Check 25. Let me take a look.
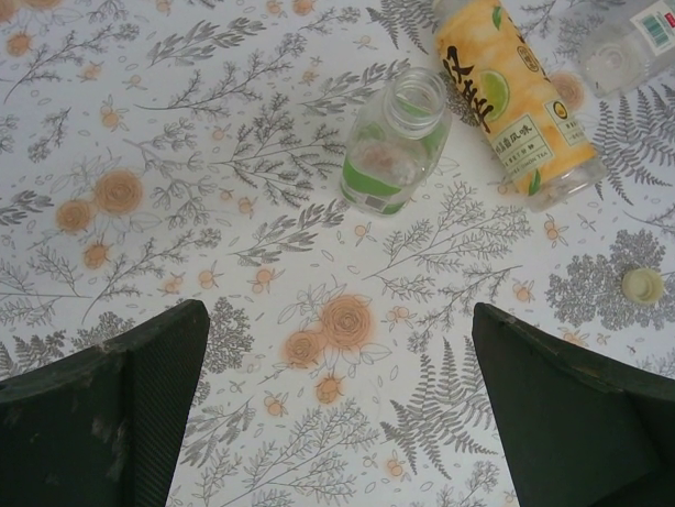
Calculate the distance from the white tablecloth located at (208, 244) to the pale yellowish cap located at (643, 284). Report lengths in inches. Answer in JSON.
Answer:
{"estimate_in": 14.9}
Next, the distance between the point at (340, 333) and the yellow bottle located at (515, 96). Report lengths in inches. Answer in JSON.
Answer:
{"estimate_in": 9.2}
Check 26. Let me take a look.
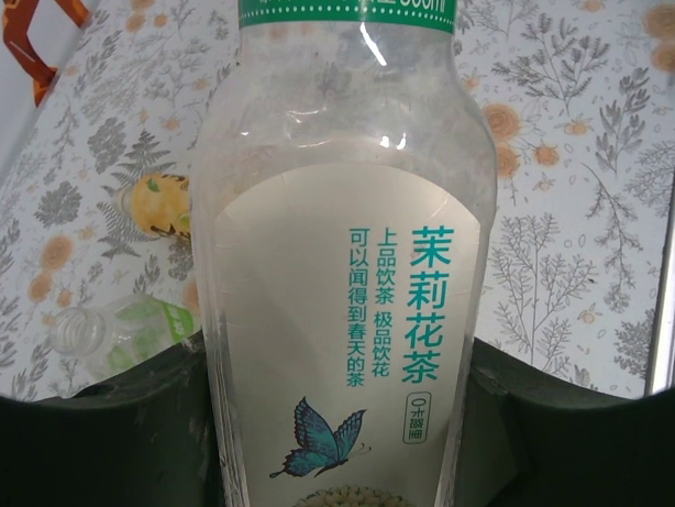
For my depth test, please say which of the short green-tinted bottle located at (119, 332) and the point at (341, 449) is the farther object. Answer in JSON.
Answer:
{"estimate": "short green-tinted bottle located at (119, 332)"}
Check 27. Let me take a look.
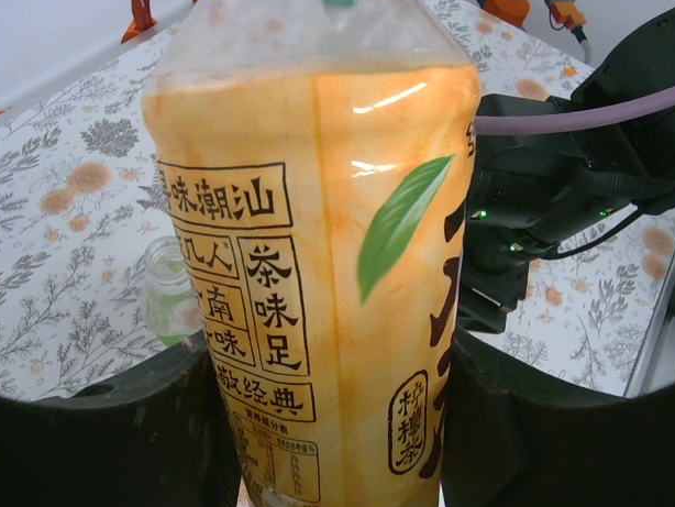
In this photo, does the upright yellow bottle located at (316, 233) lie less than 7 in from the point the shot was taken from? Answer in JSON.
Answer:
{"estimate": true}
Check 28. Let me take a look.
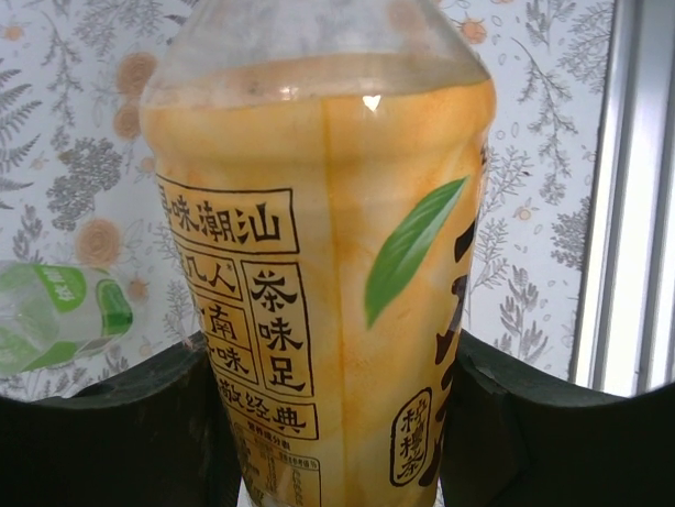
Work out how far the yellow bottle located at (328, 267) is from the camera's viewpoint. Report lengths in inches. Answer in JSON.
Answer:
{"estimate_in": 2.5}
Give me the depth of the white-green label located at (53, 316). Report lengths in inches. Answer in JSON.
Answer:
{"estimate_in": 9.9}
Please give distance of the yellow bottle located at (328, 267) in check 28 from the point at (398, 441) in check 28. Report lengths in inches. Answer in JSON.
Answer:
{"estimate_in": 1.6}
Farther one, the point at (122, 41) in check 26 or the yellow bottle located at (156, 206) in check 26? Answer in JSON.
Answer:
{"estimate": "point at (122, 41) in check 26"}
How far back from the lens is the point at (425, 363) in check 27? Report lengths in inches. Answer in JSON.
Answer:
{"estimate_in": 3.6}
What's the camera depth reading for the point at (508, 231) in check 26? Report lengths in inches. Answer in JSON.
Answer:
{"estimate_in": 14.7}
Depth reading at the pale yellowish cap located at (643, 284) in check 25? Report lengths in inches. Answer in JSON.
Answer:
{"estimate_in": 14.8}
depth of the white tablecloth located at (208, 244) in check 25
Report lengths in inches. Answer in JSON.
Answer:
{"estimate_in": 14.2}
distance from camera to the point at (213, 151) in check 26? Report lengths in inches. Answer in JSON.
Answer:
{"estimate_in": 2.9}
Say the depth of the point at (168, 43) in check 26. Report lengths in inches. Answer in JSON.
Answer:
{"estimate_in": 21.2}
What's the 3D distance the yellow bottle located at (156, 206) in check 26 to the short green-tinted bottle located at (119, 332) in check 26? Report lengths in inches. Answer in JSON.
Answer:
{"estimate_in": 6.1}
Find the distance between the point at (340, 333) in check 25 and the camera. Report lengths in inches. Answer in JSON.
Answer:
{"estimate_in": 14.0}
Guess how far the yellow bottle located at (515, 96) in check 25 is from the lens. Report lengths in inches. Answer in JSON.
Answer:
{"estimate_in": 13.1}
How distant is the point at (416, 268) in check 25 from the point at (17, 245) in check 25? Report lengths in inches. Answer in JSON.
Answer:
{"estimate_in": 13.1}
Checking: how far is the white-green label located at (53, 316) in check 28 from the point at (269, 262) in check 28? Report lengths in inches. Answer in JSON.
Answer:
{"estimate_in": 9.7}
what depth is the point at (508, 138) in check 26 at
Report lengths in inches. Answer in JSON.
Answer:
{"estimate_in": 15.7}
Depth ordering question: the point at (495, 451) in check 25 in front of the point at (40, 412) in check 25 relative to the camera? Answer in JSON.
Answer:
{"estimate": false}
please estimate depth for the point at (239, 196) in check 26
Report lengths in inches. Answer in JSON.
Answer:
{"estimate_in": 2.7}
